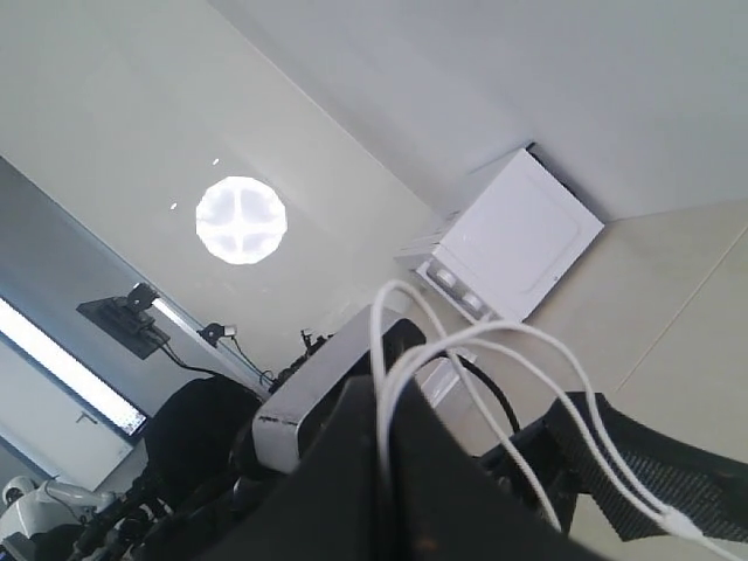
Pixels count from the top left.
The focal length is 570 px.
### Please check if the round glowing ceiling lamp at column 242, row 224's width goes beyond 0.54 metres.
No

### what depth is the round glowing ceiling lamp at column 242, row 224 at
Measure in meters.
Approx. 2.2 metres

